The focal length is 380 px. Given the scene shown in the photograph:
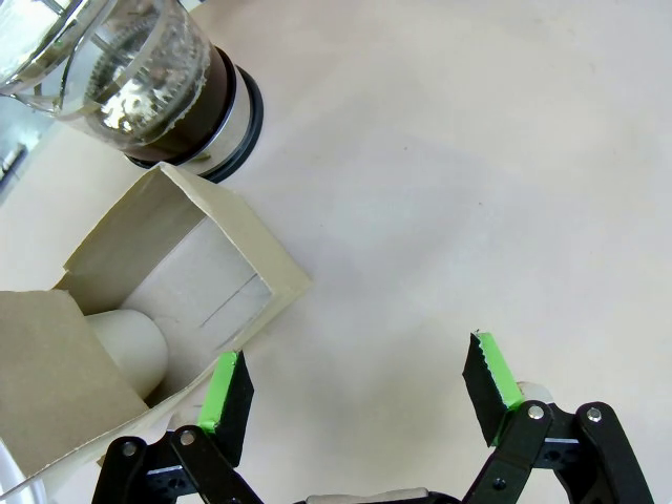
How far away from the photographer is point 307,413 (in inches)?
9.46

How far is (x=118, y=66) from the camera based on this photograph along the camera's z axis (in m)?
0.129

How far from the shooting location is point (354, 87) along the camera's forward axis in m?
0.249

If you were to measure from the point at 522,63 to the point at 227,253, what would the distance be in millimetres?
255

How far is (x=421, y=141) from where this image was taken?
0.241 metres

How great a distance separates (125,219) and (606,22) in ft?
1.301

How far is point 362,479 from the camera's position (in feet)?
0.762

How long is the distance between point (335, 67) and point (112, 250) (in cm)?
19.4

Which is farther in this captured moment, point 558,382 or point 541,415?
point 558,382

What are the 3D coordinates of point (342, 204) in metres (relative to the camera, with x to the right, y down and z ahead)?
(0.005, -0.035, 0.245)

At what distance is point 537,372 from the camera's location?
0.726 feet

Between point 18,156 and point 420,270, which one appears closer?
point 420,270

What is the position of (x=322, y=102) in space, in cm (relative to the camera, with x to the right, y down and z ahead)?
(-0.9, -10.8, 25.1)

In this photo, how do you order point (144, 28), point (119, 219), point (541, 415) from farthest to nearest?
point (119, 219)
point (144, 28)
point (541, 415)

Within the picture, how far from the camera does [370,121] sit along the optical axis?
246mm

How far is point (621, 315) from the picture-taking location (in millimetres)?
214

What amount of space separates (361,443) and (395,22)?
0.303 metres
